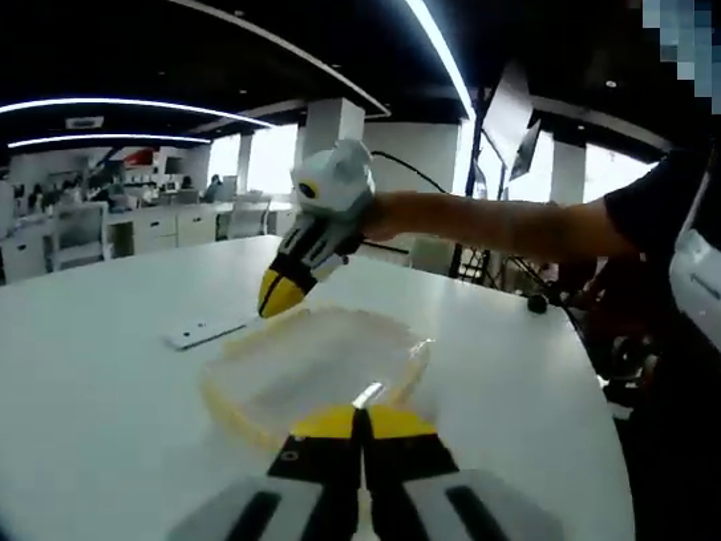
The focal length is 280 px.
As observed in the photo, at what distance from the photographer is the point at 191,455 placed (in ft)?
0.552

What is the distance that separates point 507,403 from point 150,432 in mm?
400

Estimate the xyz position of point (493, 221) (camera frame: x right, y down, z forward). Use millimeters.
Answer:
(164, -61, 316)

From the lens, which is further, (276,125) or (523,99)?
(276,125)

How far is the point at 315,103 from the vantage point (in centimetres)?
431.5

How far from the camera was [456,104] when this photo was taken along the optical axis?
13.247 ft

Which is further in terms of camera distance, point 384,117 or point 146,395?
point 384,117

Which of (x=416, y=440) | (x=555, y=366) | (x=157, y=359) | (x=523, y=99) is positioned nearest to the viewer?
(x=416, y=440)

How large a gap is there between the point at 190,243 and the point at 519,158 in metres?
2.544

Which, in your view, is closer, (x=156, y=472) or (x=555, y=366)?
(x=156, y=472)

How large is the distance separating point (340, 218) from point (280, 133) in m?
6.145

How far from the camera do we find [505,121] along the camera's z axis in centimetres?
79.9

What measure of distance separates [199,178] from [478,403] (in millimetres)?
7665

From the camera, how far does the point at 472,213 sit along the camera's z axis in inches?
12.60

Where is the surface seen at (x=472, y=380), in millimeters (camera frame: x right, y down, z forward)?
(152, 149, 339)

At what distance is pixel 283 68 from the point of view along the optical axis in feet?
10.033

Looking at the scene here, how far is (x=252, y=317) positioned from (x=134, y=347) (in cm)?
21.1

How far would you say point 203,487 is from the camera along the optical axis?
142mm

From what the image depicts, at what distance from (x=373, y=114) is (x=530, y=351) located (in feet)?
17.989

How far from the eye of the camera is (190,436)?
18.8 centimetres

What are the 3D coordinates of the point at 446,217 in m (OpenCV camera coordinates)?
(0.104, -0.064, 0.323)

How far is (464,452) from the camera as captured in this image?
21.6 cm

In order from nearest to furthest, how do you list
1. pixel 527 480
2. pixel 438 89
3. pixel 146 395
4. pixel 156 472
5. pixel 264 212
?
pixel 156 472 → pixel 527 480 → pixel 146 395 → pixel 264 212 → pixel 438 89
